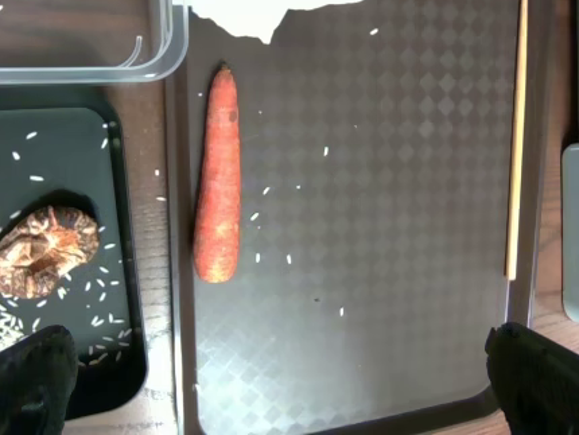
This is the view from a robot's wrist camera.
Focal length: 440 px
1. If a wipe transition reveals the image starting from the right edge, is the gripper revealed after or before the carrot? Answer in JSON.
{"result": "before"}
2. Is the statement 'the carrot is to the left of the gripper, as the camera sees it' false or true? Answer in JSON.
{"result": "true"}
